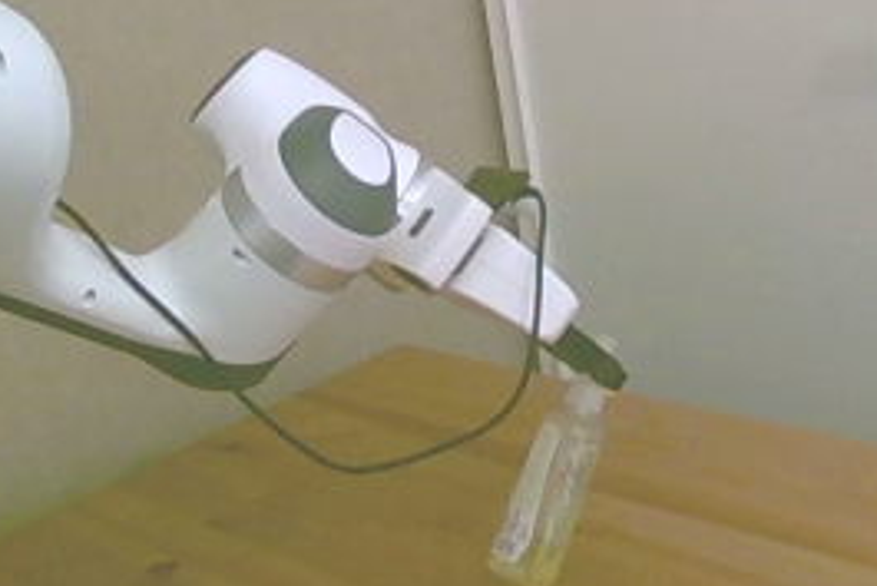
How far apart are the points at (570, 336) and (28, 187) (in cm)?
42.1
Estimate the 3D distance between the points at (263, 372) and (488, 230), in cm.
16.4
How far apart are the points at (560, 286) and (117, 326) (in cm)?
26.7
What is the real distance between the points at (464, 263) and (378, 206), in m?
0.088
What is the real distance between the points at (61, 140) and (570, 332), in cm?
41.5
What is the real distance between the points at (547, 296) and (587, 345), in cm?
11.4
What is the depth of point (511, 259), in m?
0.818
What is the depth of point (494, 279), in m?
0.815
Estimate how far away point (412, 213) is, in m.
0.843
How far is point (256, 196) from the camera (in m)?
0.738
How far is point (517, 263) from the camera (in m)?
0.819
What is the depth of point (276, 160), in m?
0.738
